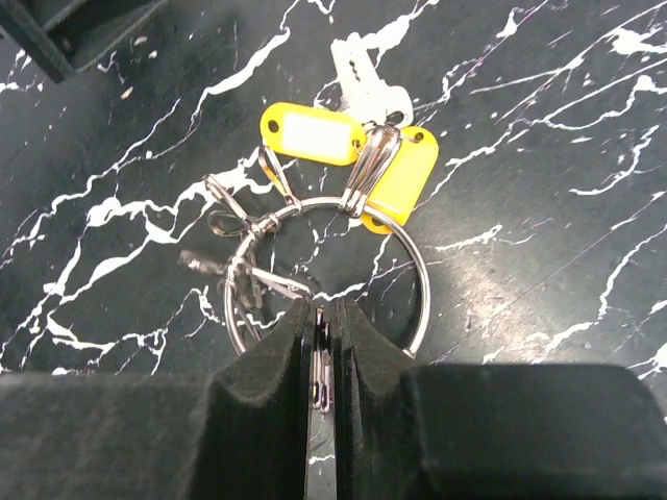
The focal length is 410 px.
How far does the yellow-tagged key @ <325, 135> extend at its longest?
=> Roughly 5 cm at its longest.
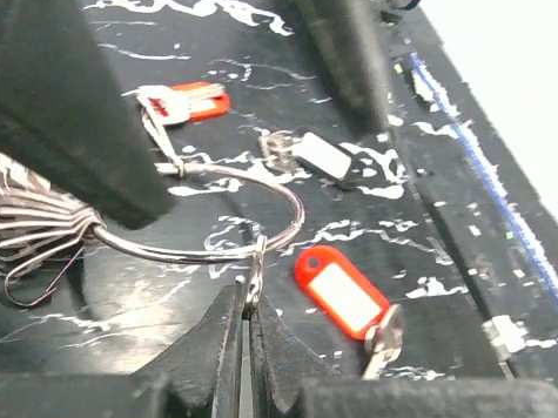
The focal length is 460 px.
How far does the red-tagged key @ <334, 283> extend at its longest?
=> Roughly 4 cm at its longest.
